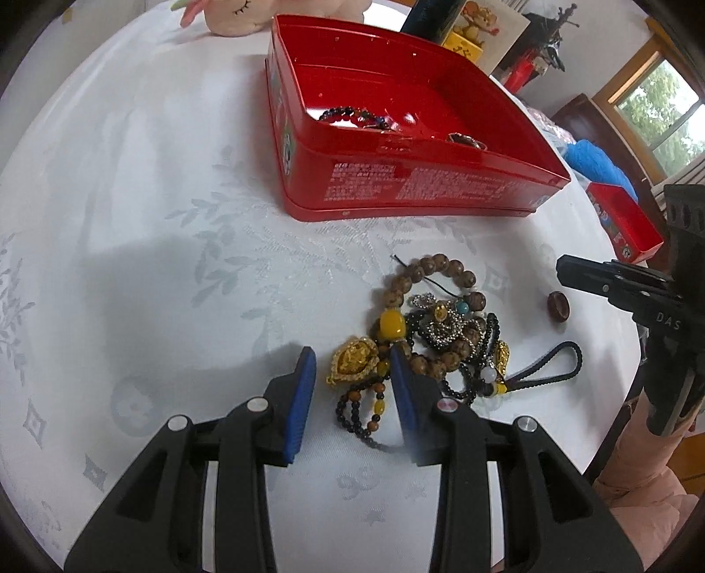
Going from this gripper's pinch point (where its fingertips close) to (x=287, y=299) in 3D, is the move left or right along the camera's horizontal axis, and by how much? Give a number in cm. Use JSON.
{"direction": "left", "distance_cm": 3.3}

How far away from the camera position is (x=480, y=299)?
0.516ft

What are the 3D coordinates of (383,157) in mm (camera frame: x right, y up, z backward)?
(14, 62, -115)

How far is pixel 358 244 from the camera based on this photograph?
0.513 ft

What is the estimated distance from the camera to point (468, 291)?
17.0cm

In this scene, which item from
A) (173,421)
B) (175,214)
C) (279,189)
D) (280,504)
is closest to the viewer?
(173,421)

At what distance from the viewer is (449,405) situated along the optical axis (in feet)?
0.253

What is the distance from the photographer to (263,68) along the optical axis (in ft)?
0.668

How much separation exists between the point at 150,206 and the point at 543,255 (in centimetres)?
32.6

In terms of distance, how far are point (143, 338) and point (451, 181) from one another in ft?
0.627

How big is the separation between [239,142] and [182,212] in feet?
0.222

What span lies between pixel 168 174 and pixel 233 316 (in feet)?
0.361

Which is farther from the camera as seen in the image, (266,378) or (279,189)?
(279,189)

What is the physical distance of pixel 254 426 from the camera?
2.68 inches

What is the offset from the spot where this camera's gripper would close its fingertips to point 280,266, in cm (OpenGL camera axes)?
(-3.8, 4.7, -0.7)

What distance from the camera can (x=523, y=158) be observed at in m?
0.222

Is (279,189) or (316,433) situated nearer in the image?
(316,433)

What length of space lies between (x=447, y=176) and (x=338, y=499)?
7.24 inches

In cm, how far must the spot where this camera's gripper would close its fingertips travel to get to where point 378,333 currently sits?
2.0

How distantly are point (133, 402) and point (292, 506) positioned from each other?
92 mm

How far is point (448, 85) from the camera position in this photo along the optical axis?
0.275 metres

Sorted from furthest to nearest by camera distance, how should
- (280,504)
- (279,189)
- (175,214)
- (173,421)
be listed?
1. (279,189)
2. (175,214)
3. (280,504)
4. (173,421)

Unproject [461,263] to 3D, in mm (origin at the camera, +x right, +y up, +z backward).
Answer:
(75, 18, -177)

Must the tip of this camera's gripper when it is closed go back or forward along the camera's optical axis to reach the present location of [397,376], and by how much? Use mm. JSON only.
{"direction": "back", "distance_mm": 28}

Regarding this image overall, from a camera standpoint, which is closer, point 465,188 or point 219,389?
point 219,389

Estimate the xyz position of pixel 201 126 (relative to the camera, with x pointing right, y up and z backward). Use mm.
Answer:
(-117, 124, -155)

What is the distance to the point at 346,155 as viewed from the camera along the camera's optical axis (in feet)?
0.355
